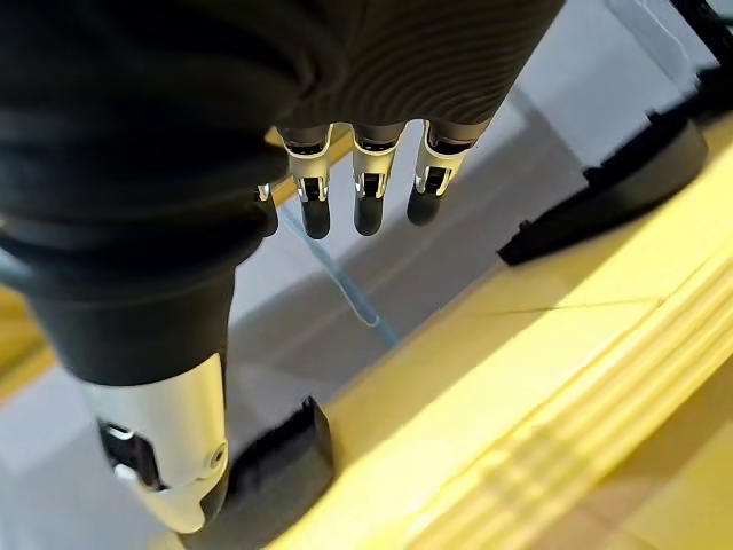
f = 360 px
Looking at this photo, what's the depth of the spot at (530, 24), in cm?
7 cm.
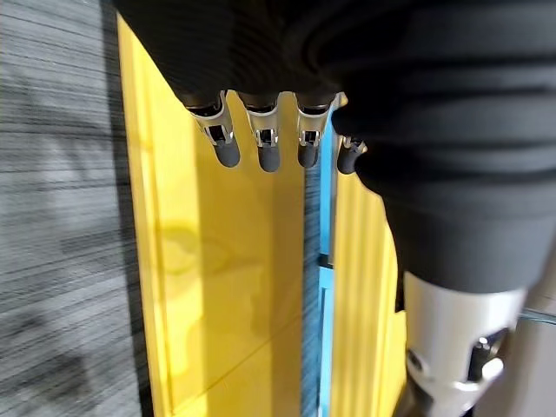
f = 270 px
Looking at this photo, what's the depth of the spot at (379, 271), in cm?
19 cm.
